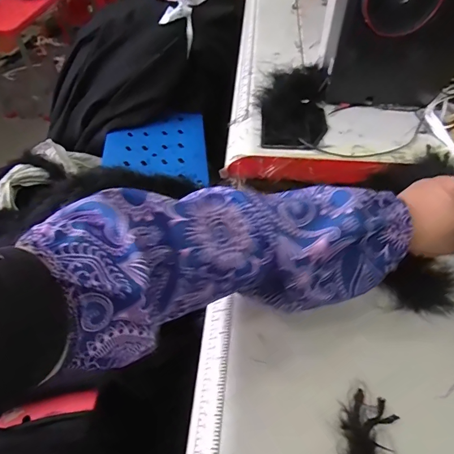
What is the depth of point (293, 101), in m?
0.577
